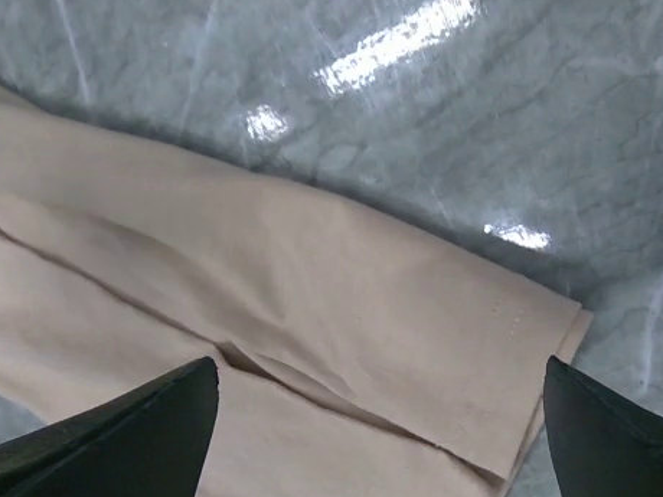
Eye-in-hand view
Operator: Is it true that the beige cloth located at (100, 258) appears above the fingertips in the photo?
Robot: Yes.
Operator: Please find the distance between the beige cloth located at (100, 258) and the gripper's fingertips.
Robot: That's about 185 millimeters.
